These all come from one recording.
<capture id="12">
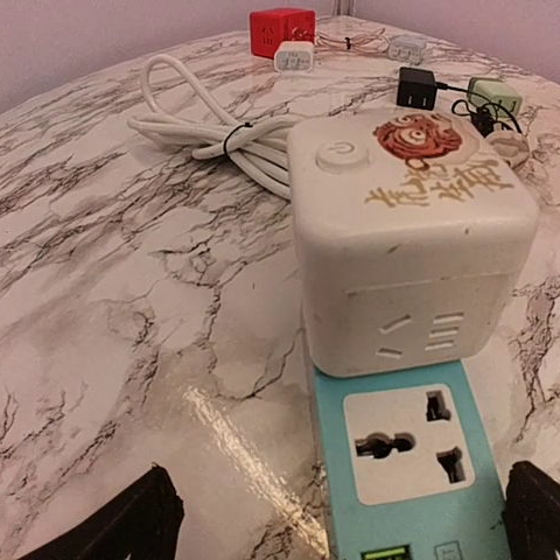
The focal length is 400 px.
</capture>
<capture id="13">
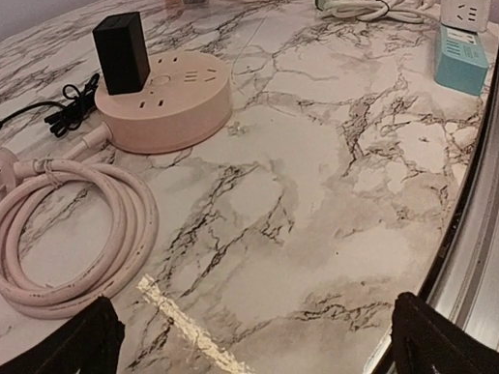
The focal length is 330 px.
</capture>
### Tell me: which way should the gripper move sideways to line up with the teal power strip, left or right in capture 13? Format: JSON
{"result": "right"}

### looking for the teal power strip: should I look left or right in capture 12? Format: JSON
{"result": "right"}

